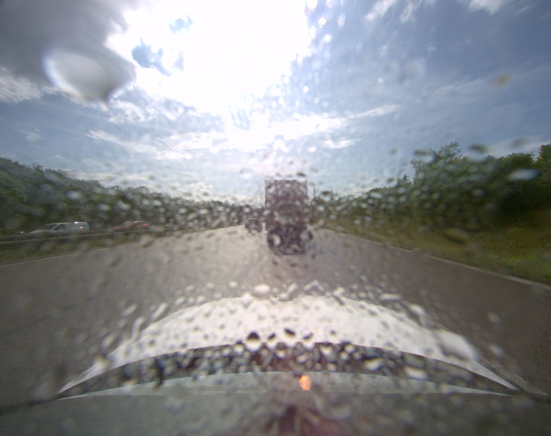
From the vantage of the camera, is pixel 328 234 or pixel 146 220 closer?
pixel 328 234

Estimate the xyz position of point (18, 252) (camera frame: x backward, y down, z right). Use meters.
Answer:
(-8.71, 1.49, -11.03)

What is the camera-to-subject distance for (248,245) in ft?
38.6

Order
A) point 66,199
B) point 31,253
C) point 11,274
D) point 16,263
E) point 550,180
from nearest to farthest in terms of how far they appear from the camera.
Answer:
point 11,274
point 16,263
point 31,253
point 550,180
point 66,199

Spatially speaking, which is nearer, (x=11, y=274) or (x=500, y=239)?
(x=11, y=274)

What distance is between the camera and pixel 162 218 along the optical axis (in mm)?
76484

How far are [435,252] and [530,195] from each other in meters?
9.70

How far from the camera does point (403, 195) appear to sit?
26.4 m

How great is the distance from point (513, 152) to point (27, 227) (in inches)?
3991

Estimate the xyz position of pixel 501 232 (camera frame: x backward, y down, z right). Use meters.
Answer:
(-11.94, 0.88, 12.86)

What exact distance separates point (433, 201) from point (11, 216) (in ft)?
173

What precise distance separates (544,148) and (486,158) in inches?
120

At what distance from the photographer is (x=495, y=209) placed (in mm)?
13196

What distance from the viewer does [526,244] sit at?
9987 millimetres

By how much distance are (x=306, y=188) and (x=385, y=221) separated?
19.0 metres

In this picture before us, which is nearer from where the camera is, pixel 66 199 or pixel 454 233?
pixel 454 233

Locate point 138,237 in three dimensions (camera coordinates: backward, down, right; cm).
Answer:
(-1523, 153, -1043)

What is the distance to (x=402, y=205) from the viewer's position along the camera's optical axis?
78.8ft

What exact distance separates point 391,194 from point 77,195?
56.9 meters

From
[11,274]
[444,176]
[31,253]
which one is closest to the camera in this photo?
[11,274]

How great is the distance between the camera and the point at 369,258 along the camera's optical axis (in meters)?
7.61

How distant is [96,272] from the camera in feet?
19.6

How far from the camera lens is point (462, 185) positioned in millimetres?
14119
